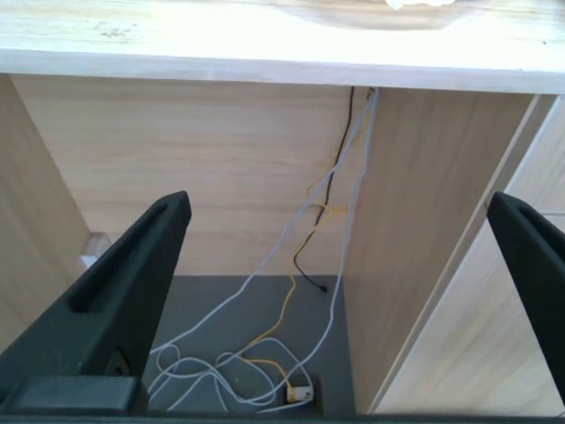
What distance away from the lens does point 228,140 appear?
0.906 meters

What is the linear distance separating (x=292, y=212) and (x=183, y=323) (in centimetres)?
46.7

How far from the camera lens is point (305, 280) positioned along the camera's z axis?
1.244 m

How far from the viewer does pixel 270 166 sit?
95.5 cm

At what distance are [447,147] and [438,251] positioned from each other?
5.35 inches

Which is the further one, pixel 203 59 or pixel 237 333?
pixel 237 333

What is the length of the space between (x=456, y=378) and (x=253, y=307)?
649 millimetres

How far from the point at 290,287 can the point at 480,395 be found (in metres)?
0.626

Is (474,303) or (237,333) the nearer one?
(474,303)

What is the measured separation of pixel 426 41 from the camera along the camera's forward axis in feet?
0.986

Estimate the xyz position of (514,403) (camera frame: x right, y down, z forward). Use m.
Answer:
(0.486, 0.401, 0.770)

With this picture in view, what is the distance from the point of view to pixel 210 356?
1.111m

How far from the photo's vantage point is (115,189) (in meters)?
1.025

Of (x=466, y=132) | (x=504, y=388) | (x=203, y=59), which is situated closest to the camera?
(x=203, y=59)

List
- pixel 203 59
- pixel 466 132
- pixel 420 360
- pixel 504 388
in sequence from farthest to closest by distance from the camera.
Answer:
pixel 504 388, pixel 420 360, pixel 466 132, pixel 203 59

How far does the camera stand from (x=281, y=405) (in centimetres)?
103.1

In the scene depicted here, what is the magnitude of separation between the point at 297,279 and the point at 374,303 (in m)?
0.447

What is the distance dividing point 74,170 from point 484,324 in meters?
0.944

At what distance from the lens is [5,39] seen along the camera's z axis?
28.4 centimetres

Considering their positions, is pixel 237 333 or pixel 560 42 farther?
pixel 237 333

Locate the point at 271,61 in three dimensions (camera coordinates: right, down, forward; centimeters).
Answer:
(-0.8, -10.9, 28.7)

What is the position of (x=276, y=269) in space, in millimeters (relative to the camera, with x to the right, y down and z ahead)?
(-20, 184, 1249)

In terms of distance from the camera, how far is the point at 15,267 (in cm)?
83.6
